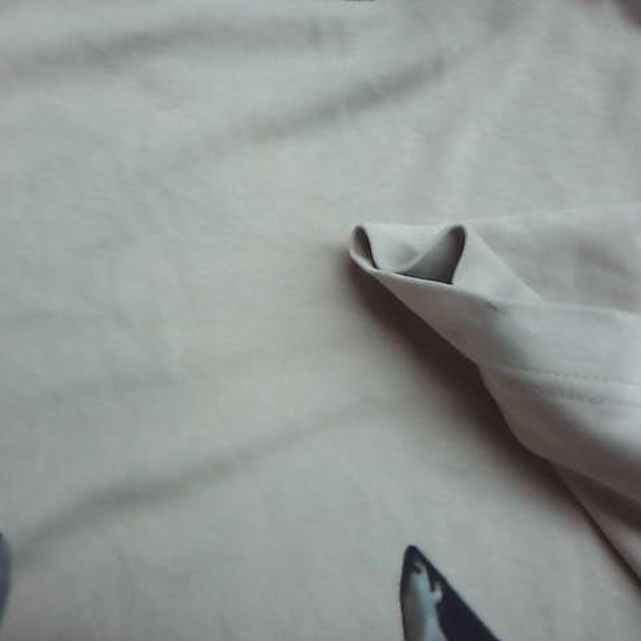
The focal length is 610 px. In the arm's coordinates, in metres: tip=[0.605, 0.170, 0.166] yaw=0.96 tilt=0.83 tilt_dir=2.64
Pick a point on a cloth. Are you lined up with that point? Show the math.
Cloth: at (115, 353)
Where the gripper would land, going straight down: (274, 521)
Offset right in the image ~ -0.056 m
Offset up in the image ~ 0.056 m
Image right, in the arm's axes = (cos(yaw), sin(yaw)) = (cos(0.96), sin(0.96)) = (0.574, 0.819)
Image up, in the arm's axes = (-sin(yaw), cos(yaw)) = (-0.819, 0.574)
Move = offset right * image right + offset up * image up = -0.056 * (0.574, 0.819) + 0.056 * (-0.819, 0.574) = (-0.078, -0.014) m
Goal = tip + move = (0.605, 0.170) + (-0.078, -0.014) = (0.527, 0.156) m
Length of the move = sqrt((-0.078)**2 + (-0.014)**2) = 0.079 m
Lined up (within 0.02 m)? 0.079 >= 0.02, so no
